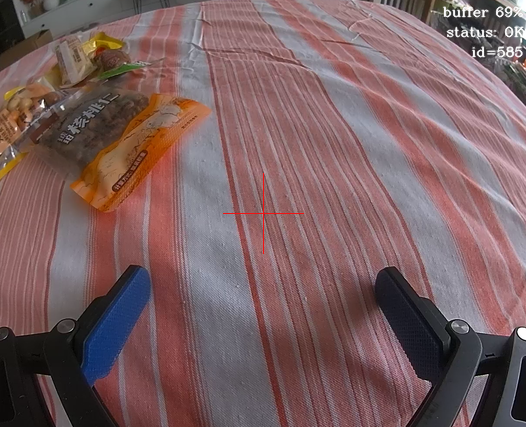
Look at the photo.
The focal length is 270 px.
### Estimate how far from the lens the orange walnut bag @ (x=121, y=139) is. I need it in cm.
16.0

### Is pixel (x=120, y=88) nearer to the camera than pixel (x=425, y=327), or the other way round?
pixel (x=425, y=327)

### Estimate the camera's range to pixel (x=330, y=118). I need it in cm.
18.3

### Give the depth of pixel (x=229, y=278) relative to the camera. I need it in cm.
12.3

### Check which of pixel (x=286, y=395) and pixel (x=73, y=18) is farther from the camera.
pixel (x=73, y=18)

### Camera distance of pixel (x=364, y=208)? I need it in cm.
14.3

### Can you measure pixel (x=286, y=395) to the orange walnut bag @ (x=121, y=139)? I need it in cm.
17.7

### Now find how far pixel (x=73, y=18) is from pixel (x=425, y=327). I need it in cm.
328.2

